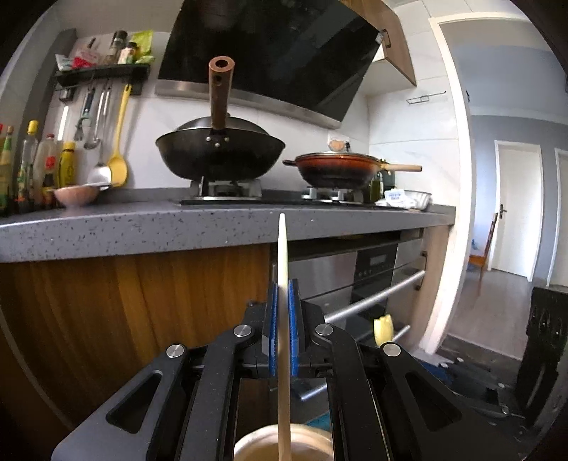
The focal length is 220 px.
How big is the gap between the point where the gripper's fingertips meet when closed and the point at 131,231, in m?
0.170

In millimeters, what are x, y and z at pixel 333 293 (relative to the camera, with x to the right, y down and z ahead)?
(97, 116, 415)

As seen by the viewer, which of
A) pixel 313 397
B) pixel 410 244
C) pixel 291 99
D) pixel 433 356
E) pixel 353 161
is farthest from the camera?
pixel 433 356

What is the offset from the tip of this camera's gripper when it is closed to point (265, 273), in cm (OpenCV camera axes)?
(-2.8, 2.3, 18.9)

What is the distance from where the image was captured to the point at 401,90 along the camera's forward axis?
0.982 m

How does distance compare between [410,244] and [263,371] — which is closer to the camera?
[263,371]

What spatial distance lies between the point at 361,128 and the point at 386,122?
172mm

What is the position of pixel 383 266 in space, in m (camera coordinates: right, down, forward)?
(0.255, 0.083, 0.515)

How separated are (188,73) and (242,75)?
0.209 m

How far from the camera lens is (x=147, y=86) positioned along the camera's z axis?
0.559 metres

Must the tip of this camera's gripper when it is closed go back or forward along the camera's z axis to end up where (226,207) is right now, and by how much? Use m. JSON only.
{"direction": "forward", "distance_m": 0.126}

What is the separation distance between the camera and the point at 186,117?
26.93 inches

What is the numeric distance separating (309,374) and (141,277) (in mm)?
238

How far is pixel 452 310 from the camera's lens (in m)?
0.912

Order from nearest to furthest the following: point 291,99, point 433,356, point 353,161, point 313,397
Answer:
point 313,397, point 353,161, point 291,99, point 433,356

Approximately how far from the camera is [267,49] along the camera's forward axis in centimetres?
61.5

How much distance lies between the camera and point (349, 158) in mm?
648

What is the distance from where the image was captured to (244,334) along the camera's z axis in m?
0.077

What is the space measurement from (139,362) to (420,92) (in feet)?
5.132

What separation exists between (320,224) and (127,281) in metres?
0.279

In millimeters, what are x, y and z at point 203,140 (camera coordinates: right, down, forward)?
(-166, -194, 401)

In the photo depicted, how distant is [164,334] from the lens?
0.244 metres

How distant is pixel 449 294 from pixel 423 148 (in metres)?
0.801

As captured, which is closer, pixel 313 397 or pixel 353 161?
pixel 313 397

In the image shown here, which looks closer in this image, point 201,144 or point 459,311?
point 201,144

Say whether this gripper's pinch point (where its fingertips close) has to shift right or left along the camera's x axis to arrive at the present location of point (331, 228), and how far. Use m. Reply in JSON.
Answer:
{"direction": "right", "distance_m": 0.075}

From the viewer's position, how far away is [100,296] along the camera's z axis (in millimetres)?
190
